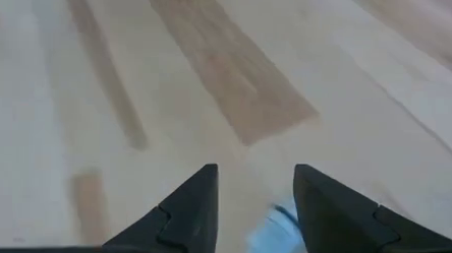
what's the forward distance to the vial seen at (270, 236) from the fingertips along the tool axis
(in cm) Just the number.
0.8
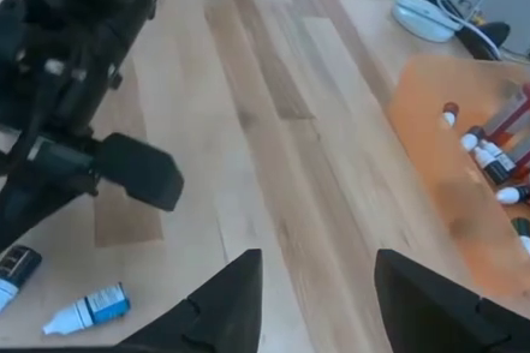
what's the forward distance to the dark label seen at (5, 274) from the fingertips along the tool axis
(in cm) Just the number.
10.5
